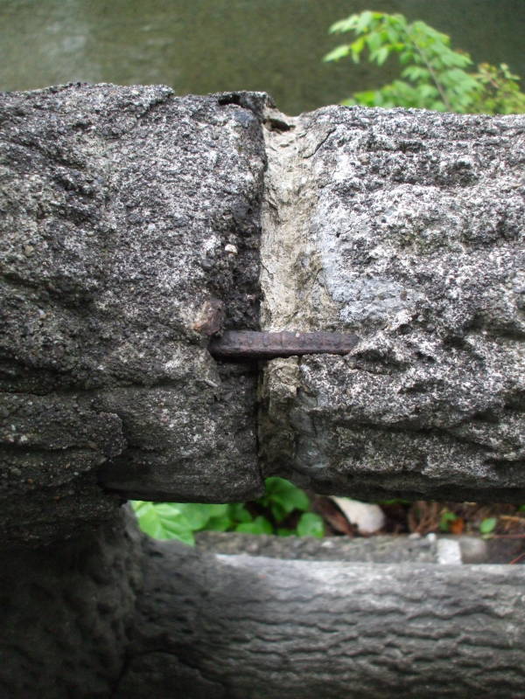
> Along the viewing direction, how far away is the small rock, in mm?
991
